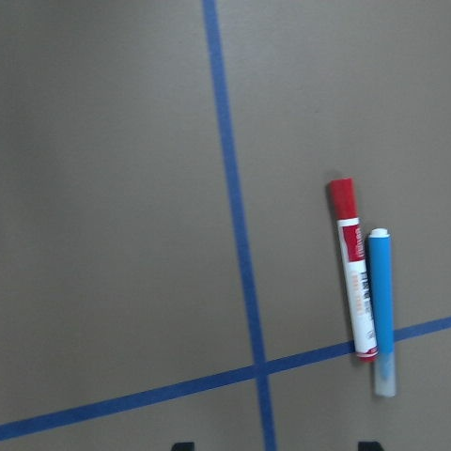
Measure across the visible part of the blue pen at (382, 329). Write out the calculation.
True size ≈ 13.8 cm
Endpoints: (379, 228), (385, 395)
Size in pixels = sqrt((385 - 379)^2 + (395 - 228)^2) = 167 px
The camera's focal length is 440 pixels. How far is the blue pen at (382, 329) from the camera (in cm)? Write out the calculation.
Depth = focal length * true size / size in pixels = 440 * 13.8 / 167 = 36.4 cm
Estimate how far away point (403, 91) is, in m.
0.356
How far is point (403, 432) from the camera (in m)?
0.367
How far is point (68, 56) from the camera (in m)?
0.273
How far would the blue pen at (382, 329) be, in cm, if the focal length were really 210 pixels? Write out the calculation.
Depth = focal length * true size / size in pixels = 210 * 13.8 / 167 = 17.4 cm
